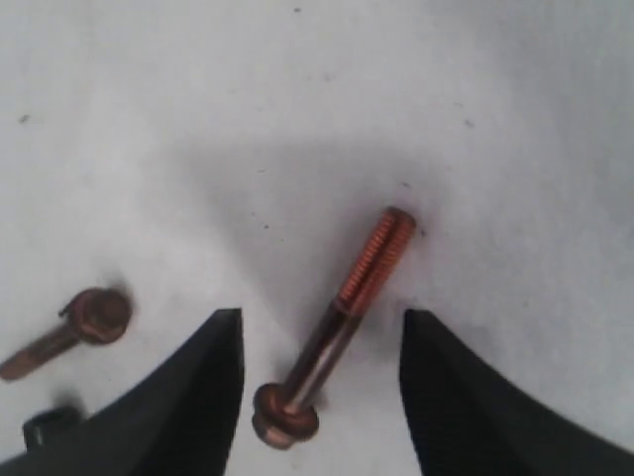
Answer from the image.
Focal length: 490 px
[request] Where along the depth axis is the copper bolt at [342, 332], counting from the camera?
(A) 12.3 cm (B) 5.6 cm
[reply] (A)
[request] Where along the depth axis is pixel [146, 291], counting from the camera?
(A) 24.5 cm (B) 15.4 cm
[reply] (B)
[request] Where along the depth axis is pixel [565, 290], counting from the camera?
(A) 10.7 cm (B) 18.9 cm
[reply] (A)
